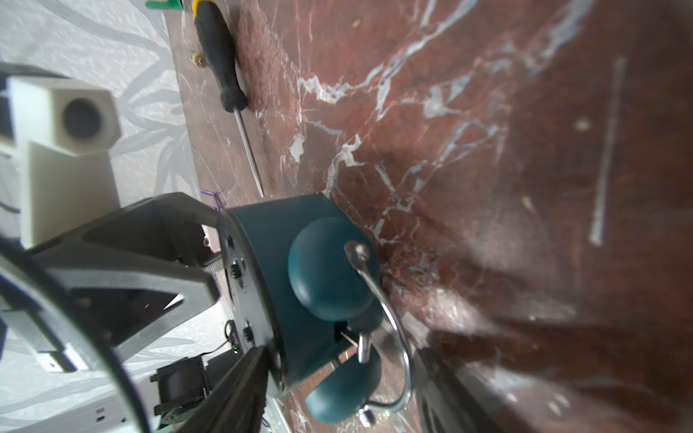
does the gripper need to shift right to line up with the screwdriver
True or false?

False

